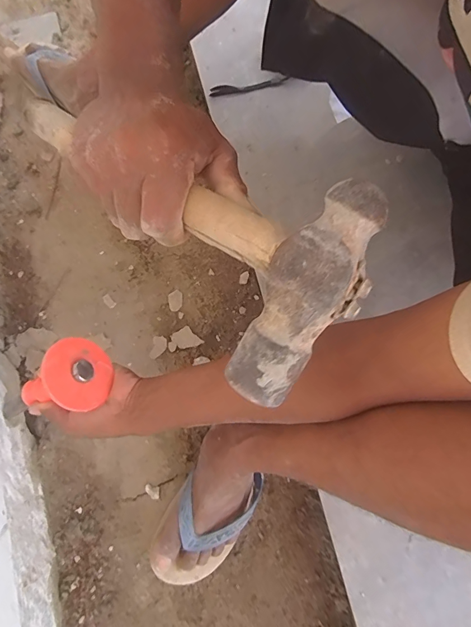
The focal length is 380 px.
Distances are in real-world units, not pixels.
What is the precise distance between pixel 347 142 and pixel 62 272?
18.27 inches

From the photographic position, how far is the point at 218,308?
0.566m

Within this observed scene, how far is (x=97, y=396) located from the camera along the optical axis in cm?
40.3

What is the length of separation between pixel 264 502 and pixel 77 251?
0.456 metres

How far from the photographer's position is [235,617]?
485 mm

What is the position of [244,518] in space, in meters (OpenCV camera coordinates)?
(0.011, 0.254, 0.467)

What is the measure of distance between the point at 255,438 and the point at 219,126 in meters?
0.437

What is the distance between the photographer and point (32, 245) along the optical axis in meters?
0.577

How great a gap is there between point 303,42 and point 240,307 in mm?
329

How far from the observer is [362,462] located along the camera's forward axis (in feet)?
0.986

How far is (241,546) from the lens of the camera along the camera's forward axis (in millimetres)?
502

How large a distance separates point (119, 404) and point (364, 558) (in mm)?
343

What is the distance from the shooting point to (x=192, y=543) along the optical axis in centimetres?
44.9

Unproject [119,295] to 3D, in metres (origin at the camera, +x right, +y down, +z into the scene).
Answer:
(-0.175, -0.027, 0.569)

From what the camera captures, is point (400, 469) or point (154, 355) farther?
point (154, 355)

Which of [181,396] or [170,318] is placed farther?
[170,318]

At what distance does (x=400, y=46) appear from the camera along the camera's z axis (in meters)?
0.373

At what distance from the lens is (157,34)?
241mm

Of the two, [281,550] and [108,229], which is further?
[108,229]

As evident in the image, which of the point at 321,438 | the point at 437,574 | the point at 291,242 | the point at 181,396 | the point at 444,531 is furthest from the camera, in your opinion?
the point at 437,574

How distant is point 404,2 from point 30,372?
0.617 m

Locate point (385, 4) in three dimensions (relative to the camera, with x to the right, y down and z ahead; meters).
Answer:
(0.136, -0.280, 0.342)

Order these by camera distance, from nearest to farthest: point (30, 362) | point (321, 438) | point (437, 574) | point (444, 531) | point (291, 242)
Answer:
point (291, 242) < point (444, 531) < point (321, 438) < point (437, 574) < point (30, 362)
